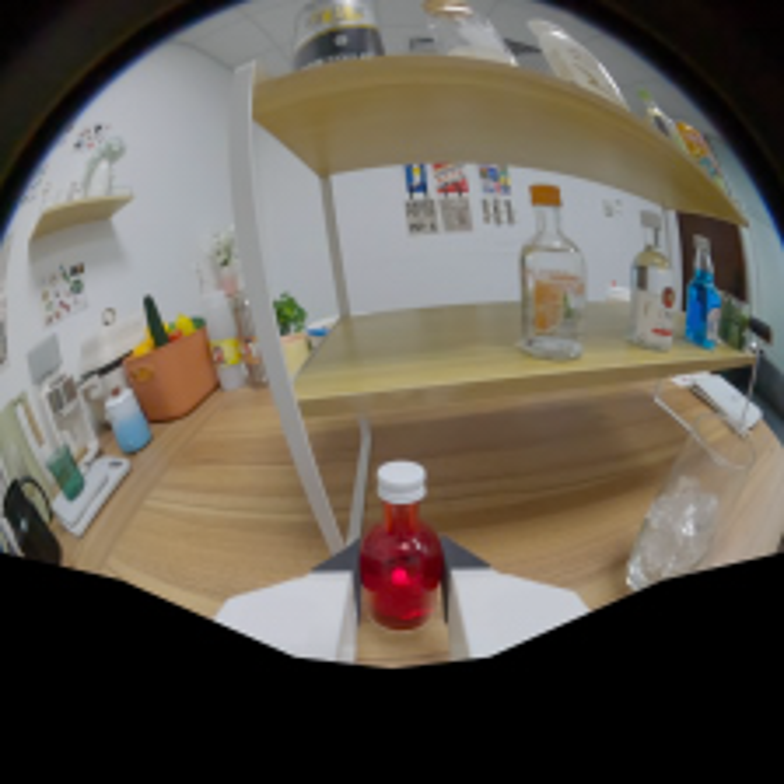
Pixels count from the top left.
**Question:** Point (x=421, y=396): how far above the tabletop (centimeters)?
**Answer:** It's 15.4cm up.

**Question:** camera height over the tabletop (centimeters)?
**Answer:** It's 21.8cm up.

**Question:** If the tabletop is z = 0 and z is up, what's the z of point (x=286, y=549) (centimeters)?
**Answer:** It's 0.0cm up.

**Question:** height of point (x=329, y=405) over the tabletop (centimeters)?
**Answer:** It's 15.4cm up.

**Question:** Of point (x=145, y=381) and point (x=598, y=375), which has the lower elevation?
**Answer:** Point (x=145, y=381) is lower.

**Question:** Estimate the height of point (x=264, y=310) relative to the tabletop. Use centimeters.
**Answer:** It's 20.4cm up.

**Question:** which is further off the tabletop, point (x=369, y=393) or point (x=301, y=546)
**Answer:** It's point (x=369, y=393).

